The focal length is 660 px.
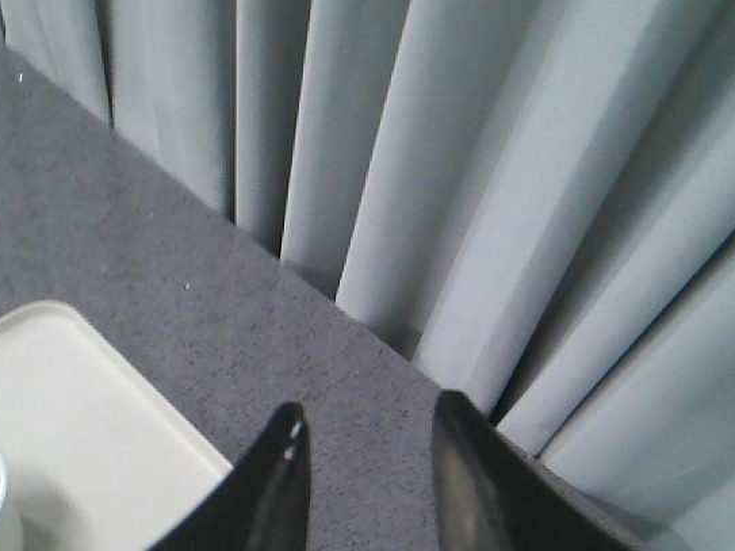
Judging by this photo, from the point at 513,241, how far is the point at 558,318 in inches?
3.58

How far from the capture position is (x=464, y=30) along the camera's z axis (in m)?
0.441

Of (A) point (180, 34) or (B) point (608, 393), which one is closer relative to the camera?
(B) point (608, 393)

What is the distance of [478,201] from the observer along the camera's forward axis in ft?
1.722

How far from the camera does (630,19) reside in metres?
0.350

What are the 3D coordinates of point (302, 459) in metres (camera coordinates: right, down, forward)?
(-0.009, 0.026, 0.095)

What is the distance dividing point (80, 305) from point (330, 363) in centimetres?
23.0

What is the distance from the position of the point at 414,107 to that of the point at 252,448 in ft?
1.358

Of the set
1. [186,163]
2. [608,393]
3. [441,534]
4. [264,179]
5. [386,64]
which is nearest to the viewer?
[441,534]

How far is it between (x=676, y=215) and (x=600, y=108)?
7.8 cm

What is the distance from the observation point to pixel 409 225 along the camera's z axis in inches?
22.29

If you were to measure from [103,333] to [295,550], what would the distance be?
0.536 m

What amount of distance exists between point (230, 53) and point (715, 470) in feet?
1.761

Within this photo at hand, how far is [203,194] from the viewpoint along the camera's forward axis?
2.365 feet

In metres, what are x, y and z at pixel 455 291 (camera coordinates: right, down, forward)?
(0.074, 0.014, 0.564)

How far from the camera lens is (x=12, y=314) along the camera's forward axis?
56.4 centimetres

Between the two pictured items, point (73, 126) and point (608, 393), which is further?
point (73, 126)

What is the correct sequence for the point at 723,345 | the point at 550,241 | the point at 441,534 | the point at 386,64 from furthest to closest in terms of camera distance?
the point at 386,64 → the point at 550,241 → the point at 723,345 → the point at 441,534

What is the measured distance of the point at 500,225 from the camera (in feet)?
1.597

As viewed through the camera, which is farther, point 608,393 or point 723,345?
point 608,393

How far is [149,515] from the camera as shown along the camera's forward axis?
0.480 m

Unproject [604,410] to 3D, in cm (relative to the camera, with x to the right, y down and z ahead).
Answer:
(17.6, 10.0, 50.0)

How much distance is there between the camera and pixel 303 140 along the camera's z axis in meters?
0.581
